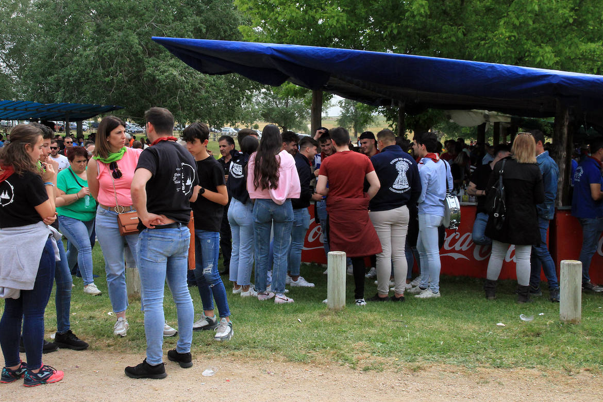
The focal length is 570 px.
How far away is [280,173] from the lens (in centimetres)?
594

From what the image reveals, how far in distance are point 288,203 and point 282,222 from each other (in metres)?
0.22

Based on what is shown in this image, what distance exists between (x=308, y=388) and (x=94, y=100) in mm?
26079

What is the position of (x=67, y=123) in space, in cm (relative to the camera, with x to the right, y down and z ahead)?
(-1129, -372, 2709)

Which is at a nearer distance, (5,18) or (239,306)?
(239,306)

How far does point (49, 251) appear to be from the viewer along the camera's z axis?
12.8ft

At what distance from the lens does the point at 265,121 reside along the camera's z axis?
191 feet

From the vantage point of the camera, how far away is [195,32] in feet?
93.0

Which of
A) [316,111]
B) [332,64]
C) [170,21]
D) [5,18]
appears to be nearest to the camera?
[332,64]

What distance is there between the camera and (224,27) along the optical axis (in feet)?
95.8

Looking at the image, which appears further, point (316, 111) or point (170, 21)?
point (170, 21)

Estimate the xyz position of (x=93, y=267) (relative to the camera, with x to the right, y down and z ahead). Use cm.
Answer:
(-301, 97, 815)

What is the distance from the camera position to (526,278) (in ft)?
21.2

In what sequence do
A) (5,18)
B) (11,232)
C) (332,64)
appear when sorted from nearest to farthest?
(11,232), (332,64), (5,18)

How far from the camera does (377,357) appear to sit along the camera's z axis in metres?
4.60

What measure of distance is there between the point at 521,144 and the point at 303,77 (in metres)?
2.86

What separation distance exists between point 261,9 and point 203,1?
15.2m

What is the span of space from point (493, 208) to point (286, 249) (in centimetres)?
239

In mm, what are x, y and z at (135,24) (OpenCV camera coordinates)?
(-7568, -8033, 25587)

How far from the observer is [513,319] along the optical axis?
5.80m

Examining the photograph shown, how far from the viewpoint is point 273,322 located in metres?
5.49

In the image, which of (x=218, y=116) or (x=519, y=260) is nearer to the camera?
(x=519, y=260)

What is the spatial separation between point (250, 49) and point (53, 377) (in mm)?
4297
